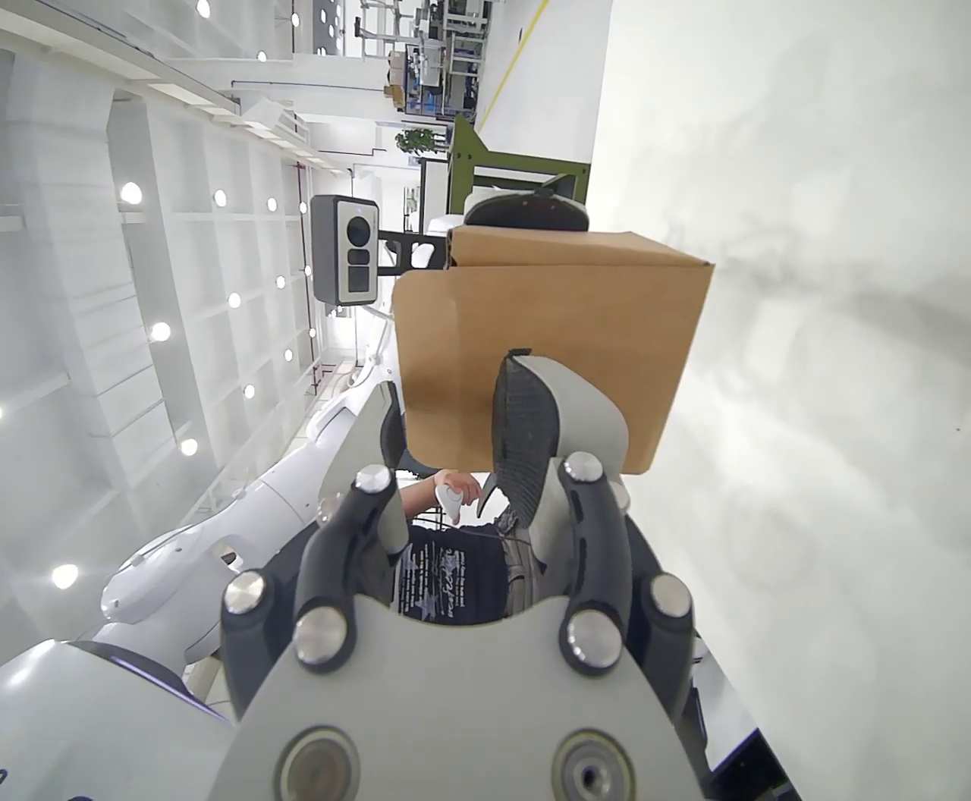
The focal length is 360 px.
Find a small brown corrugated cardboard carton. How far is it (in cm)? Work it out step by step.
Pixel: (611, 307)
Edges: (398, 345), (686, 358)
Size in pixels = √((686 - 398)² + (358 - 345)²) = 288 px
Actual size ≈ 10.4 cm
Distance from the camera = focal length · actual size / size in pixels = 360 · 10.4 / 288 = 13.0 cm
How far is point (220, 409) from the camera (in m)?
4.922
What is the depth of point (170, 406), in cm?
440.2
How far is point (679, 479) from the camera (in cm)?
32.0
